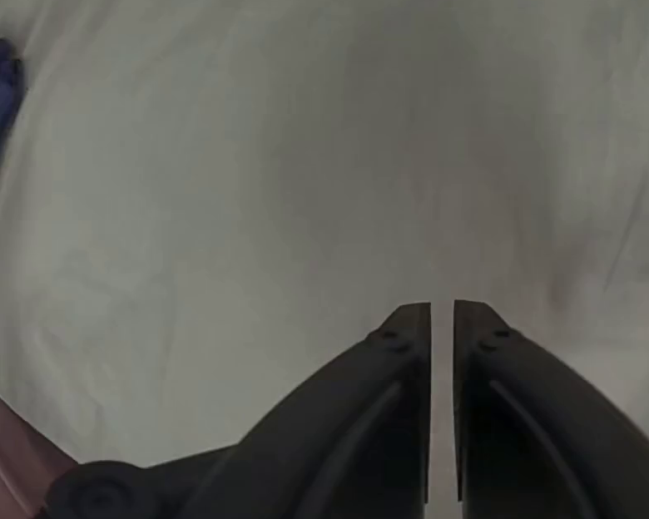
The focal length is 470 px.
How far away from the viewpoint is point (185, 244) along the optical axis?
0.208 meters

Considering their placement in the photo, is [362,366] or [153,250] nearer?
[362,366]

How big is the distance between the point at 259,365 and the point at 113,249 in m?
0.103

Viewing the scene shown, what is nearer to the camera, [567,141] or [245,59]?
[567,141]

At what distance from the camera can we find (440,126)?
0.157 meters

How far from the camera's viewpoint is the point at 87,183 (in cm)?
25.1

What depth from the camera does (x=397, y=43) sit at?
16.7 cm

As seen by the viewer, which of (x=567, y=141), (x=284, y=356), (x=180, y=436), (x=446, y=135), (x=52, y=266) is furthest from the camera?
(x=52, y=266)

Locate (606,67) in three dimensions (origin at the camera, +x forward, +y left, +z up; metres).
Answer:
(0.128, -0.094, 0.061)

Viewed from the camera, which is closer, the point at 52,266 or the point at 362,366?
the point at 362,366

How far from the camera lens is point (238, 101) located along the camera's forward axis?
0.663 ft

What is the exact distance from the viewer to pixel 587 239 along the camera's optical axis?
5.16 inches

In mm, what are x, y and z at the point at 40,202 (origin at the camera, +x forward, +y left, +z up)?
(276, 184, 23)

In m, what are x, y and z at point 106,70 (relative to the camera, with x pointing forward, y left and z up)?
(0.259, 0.139, 0.103)

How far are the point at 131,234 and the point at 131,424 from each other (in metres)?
0.091

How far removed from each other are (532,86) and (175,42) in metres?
0.187

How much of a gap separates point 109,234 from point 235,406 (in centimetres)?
11.0

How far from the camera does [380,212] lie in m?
0.165

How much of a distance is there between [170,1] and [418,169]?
0.187 meters

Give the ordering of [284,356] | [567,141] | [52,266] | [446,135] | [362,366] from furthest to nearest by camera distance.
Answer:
[52,266]
[284,356]
[446,135]
[567,141]
[362,366]

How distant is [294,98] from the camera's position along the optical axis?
0.188m

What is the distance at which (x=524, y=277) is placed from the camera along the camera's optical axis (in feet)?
0.460

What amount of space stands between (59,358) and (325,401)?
0.231 m
